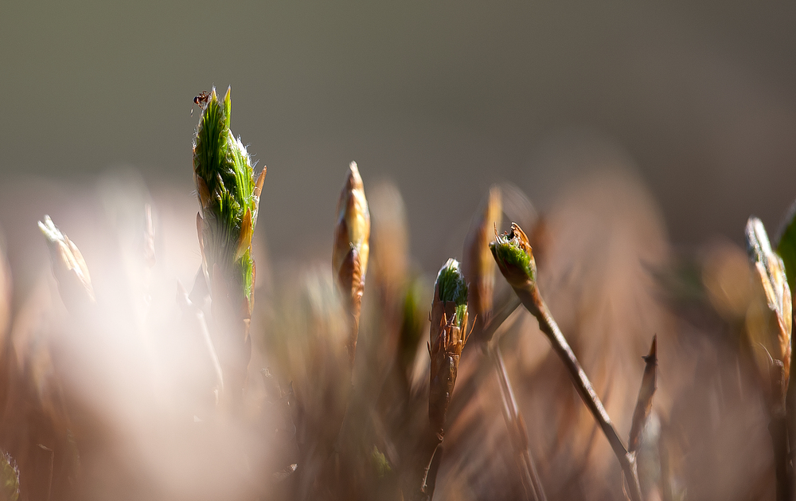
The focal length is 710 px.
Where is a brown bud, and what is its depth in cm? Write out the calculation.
Location: (771, 291)
Endpoints: (755, 217), (787, 380)
Span in the image = sqrt((787 - 755)^2 + (380 - 217)^2) = 166 px
True span ≈ 2.1 cm
Depth = focal length * true span / span in the image = 710 * 2.1 / 166 = 9.0 cm
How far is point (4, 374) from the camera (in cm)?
11.3
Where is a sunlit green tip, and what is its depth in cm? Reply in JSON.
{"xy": [514, 256], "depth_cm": 8.2}
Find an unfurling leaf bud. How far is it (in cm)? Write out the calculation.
Location: (227, 233)
Endpoints: (215, 90), (236, 401)
Span in the image = sqrt((236 - 215)^2 + (401 - 90)^2) = 312 px
True span ≈ 3.9 cm
Depth = focal length * true span / span in the image = 710 * 3.9 / 312 = 8.9 cm
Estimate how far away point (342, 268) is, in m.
0.10
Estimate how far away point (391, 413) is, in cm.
10.3
